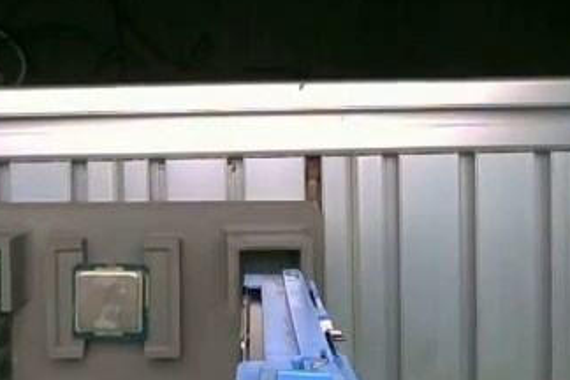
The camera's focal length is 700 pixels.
Q1. Is it true that the square processor chip at (109, 301) is anywhere but the left half of the image?
A1. No

Q2. Moving the square processor chip at (109, 301) away from the photo's centre by pulling: which side is the puller on, left or right?
A2. Left

